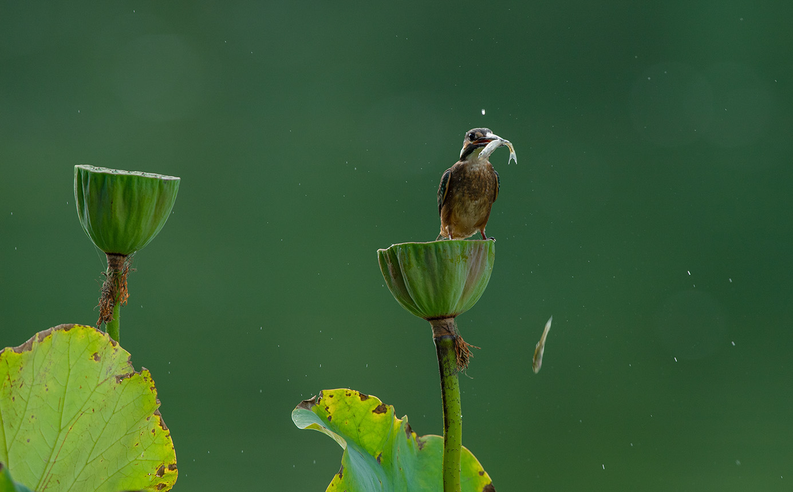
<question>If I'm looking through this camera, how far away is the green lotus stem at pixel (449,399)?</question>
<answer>965mm</answer>
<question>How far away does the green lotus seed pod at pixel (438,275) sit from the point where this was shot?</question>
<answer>989mm</answer>
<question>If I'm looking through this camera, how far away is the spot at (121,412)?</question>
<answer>948mm</answer>
